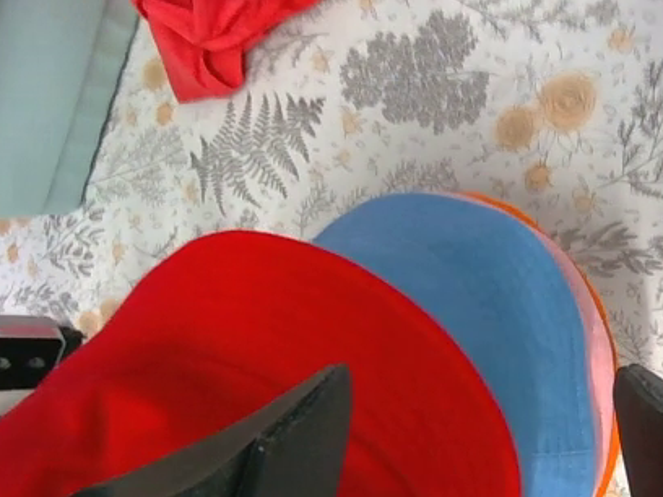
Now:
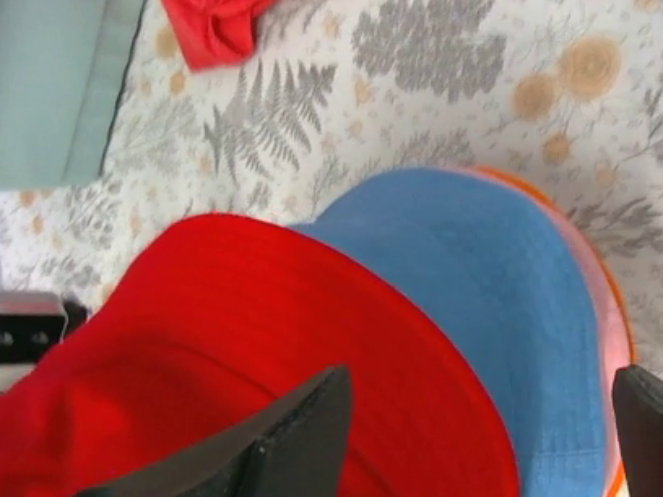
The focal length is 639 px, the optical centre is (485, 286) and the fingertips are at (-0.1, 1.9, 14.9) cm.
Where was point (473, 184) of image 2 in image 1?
[465, 206]
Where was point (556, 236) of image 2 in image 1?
[544, 254]
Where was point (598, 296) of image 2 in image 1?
[584, 308]
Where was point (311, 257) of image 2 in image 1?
[328, 268]
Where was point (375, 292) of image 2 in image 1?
[387, 303]
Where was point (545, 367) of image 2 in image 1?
[538, 375]
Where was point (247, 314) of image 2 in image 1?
[269, 323]
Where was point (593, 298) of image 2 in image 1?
[580, 310]
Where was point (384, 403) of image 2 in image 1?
[397, 405]
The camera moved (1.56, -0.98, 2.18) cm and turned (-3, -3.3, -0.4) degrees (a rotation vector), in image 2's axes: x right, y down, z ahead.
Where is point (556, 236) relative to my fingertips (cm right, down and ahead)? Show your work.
Match in image 1: (544, 254)
Lens distortion: small
Without the rotation = (544, 254) rotated by (3, 3.3, 0.4) degrees = (582, 221)
Shift in x = 582 - 556 = 26 px
Pixels from centre = 582 - 485 = 97 px
Depth = (focal length * move right - pixels from centre * move ahead) / shift = (639 * 1.56 - 97 * 2.18) / 26 = (996.84 - 211.46) / 26 = 785.38 / 26 = 30.2 cm
Right of the camera = (x - centre x) * depth / focal length = (556 - 485) * 30.2 / 639 = 3.4 cm
Down from the camera = (y - centre y) * depth / focal length = (236 - 286) * 30.2 / 639 = -2.4 cm
Offset = (right, down, depth) - fingertips = (3.4, -2.4, 30.2) - (-0.1, 1.9, 14.9) = (3.5, -4.3, 15.3) cm
Between the fingers? no
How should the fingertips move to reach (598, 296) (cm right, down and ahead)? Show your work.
Match in image 1: (584, 308)
Lens distortion: small
Without the rotation = (584, 308) rotated by (3, 3.3, 0.4) degrees = (622, 275)
Shift in x = 622 - 598 = 24 px
Pixels from centre = 622 - 485 = 137 px
Depth = (focal length * move right - pixels from centre * move ahead) / shift = (639 * 1.56 - 137 * 2.18) / 24 = (996.84 - 298.66) / 24 = 698.18 / 24 = 29.1 cm
Right of the camera = (x - centre x) * depth / focal length = (598 - 485) * 29.1 / 639 = 5.1 cm
Down from the camera = (y - centre y) * depth / focal length = (296 - 286) * 29.1 / 639 = 0.5 cm
Offset = (right, down, depth) - fingertips = (5.1, 0.5, 29.1) - (-0.1, 1.9, 14.9) = (5.2, -1.4, 14.2) cm
Between the fingers? no
